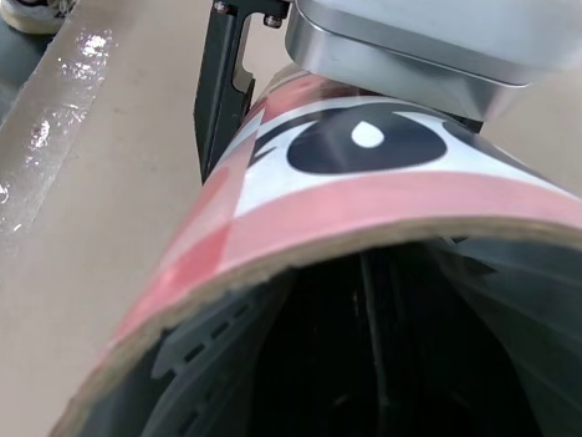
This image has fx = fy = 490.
- what depth is pixel (96, 21) at
- About 21.9 cm
- Pixel (427, 125) is how far from the camera?
- About 6.1 cm
- Estimate the distance between the camera and pixel (144, 330).
- About 4.0 cm
- How far back from the lens is pixel (69, 352)?
- About 17.3 cm
- What depth would a depth sensor at the camera report for pixel (16, 135)?
- About 19.8 cm
- How far from the camera would you say pixel (377, 86) is?
- About 7.6 cm
- Estimate depth: pixel (481, 24).
- About 6.2 cm
